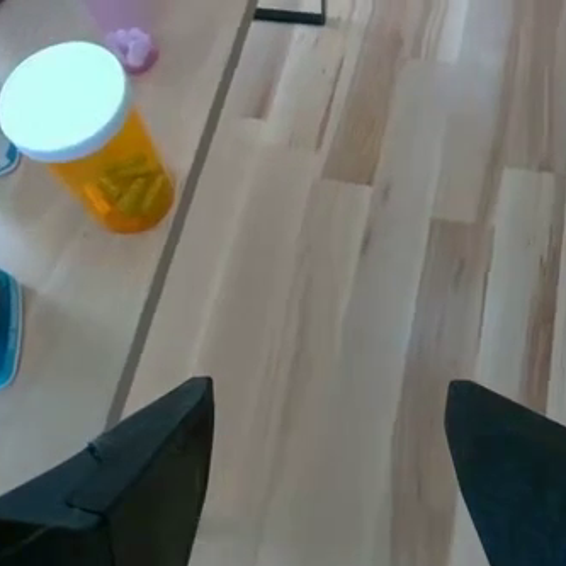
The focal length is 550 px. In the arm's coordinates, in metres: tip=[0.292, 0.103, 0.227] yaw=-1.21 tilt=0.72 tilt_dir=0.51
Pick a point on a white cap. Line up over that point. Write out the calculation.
White cap: at (96, 133)
Spot straight below the gripper: (363, 483)
Gap right in the picture ≈ -0.078 m
Gap up in the picture ≈ 0.097 m
Picture right, in the arm's axes = (cos(yaw), sin(yaw)) = (cos(-1.21), sin(-1.21)) = (0.353, -0.936)
Picture up, in the arm's axes = (-sin(yaw), cos(yaw)) = (0.936, 0.353)
Move = gap right * picture right + gap up * picture up = -0.078 * (0.353, -0.936) + 0.097 * (0.936, 0.353) = (0.063, 0.107) m
Goal = tip + move = (0.292, 0.103) + (0.063, 0.107) = (0.355, 0.210) m
Distance to move = sqrt(0.063^2 + 0.107^2) = 0.124 m
Lined up already (within 0.02 m)? 0.124 >= 0.02, so no
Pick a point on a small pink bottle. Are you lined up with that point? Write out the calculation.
Small pink bottle: at (130, 39)
Spot straight below the gripper: (363, 483)
Gap right in the picture ≈ -0.099 m
Gap up in the picture ≈ 0.196 m
Picture right, in the arm's axes = (cos(yaw), sin(yaw)) = (cos(-1.21), sin(-1.21)) = (0.353, -0.936)
Picture up, in the arm's axes = (-sin(yaw), cos(yaw)) = (0.936, 0.353)
Move = gap right * picture right + gap up * picture up = -0.099 * (0.353, -0.936) + 0.196 * (0.936, 0.353) = (0.149, 0.162) m
Goal = tip + move = (0.292, 0.103) + (0.149, 0.162) = (0.441, 0.265) m
Distance to move = sqrt(0.149^2 + 0.162^2) = 0.220 m
Lined up (within 0.02 m)? 0.220 >= 0.02, so no
